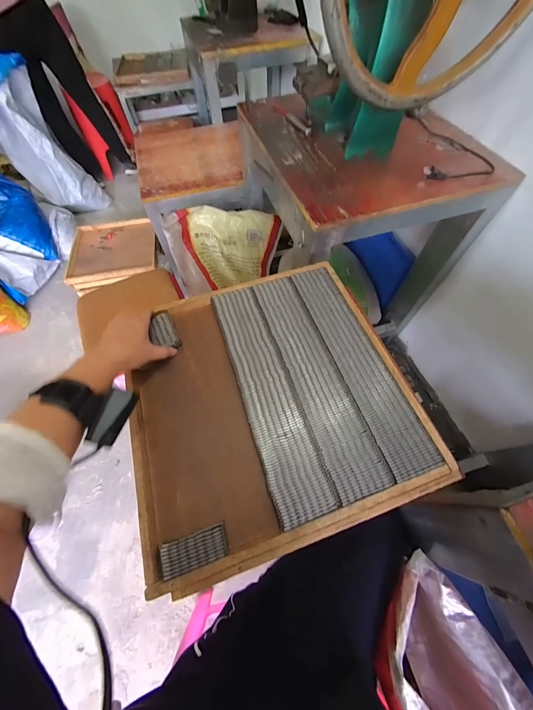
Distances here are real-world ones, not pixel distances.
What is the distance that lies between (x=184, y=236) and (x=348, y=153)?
0.506 m

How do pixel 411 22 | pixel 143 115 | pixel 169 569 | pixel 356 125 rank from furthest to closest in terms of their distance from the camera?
1. pixel 143 115
2. pixel 356 125
3. pixel 411 22
4. pixel 169 569

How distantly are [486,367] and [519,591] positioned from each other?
0.722 m

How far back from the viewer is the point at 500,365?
783mm

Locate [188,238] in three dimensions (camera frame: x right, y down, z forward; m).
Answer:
(-0.251, -0.377, 0.845)

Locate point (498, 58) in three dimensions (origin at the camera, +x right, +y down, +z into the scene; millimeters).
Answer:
(508, -650, 574)

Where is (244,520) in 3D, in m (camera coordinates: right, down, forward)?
(-0.029, 0.218, 0.344)

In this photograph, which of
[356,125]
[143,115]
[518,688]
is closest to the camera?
[518,688]

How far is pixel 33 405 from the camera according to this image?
279 mm

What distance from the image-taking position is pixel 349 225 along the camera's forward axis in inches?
21.27

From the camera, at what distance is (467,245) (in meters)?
0.745

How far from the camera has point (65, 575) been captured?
84.9cm

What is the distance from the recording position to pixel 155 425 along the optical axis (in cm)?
39.8

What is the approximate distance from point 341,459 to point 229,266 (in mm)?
794

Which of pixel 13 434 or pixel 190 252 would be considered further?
pixel 190 252

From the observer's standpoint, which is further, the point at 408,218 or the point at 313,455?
the point at 408,218

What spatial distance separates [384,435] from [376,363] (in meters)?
0.113

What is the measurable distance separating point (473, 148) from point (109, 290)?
3.390 feet

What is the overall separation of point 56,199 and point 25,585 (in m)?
1.981

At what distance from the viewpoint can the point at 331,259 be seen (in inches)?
43.60

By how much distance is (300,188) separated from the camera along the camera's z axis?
582 mm

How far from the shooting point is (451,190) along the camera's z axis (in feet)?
1.852
